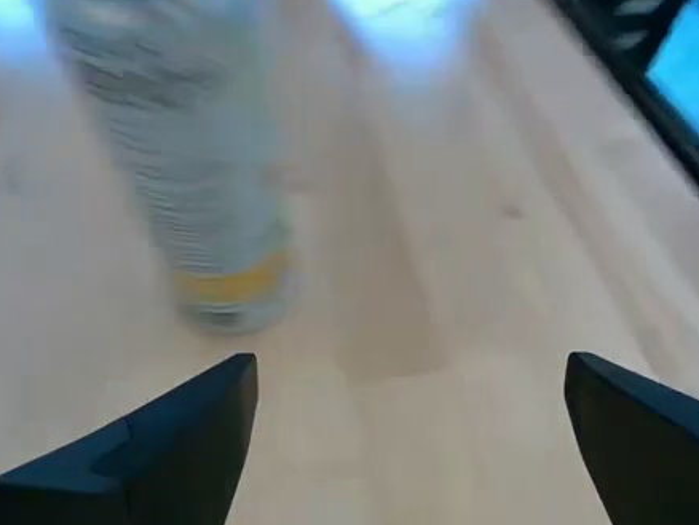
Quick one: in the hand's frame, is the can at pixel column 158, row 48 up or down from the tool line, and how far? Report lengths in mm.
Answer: 67 up
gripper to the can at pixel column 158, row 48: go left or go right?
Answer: left
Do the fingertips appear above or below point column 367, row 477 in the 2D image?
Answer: above
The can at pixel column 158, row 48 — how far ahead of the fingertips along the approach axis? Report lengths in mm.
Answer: 42
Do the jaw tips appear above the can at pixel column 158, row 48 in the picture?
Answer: no
